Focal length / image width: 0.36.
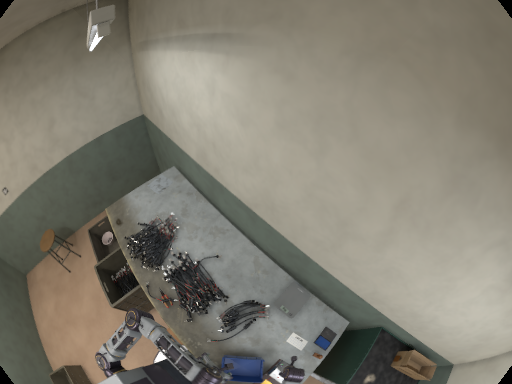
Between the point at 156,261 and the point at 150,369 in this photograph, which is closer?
the point at 150,369

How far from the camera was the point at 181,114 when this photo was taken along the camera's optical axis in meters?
1.189

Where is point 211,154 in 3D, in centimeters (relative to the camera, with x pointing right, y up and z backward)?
(-28.9, 24.3, -117.0)

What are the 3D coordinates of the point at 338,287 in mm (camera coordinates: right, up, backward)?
(488, -565, -929)

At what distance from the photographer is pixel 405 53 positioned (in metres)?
0.246

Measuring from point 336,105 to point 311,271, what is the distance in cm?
95.1

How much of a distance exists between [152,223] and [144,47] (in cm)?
155.4

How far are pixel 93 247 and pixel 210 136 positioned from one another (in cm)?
194.5

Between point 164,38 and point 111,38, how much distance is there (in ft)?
3.594

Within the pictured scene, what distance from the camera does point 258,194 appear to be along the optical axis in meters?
1.022

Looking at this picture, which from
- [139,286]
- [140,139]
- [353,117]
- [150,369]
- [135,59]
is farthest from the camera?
[140,139]

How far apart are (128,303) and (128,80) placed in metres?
2.313

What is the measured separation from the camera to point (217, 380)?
1.061ft

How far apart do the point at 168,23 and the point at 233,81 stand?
724 mm

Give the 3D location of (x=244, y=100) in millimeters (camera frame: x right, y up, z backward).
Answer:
(-48, 383, -715)

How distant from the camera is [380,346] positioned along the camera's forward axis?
0.702 meters

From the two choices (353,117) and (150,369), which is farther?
(150,369)

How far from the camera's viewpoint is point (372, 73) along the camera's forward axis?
340 millimetres

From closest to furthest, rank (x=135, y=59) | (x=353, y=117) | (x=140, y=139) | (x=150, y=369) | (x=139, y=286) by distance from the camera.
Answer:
(x=353, y=117) → (x=150, y=369) → (x=139, y=286) → (x=135, y=59) → (x=140, y=139)

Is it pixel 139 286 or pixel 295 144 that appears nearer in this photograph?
pixel 295 144

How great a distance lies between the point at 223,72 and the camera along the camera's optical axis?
27.50 inches

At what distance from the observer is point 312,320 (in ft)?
3.281

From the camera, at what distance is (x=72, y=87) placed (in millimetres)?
1030
